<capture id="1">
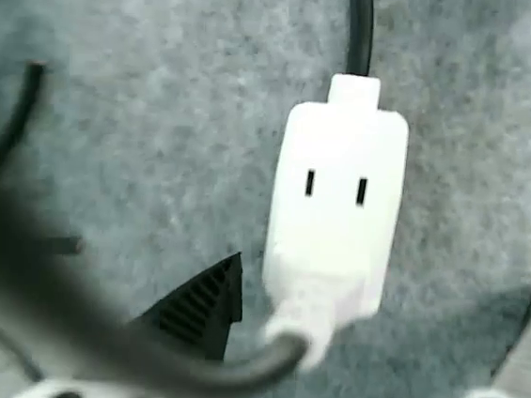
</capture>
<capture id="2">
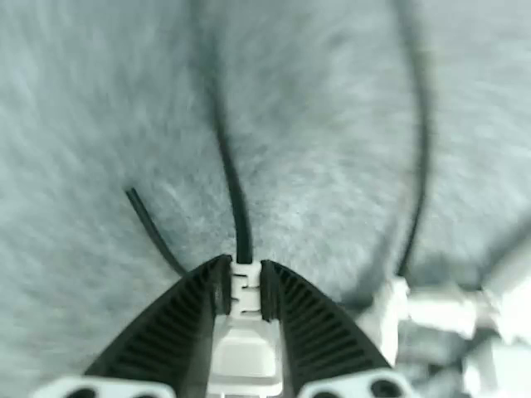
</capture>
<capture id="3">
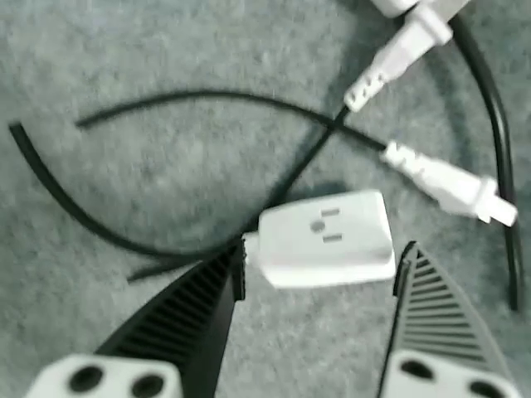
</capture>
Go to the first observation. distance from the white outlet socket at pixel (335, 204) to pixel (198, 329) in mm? ~43 mm.
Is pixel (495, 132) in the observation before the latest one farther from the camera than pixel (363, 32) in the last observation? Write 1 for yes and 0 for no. 1
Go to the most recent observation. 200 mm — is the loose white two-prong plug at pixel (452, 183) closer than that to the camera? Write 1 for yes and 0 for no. 1
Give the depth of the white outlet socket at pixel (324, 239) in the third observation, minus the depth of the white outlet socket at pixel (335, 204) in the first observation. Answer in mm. 37 mm.
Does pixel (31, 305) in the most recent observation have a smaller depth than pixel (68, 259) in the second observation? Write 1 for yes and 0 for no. 0
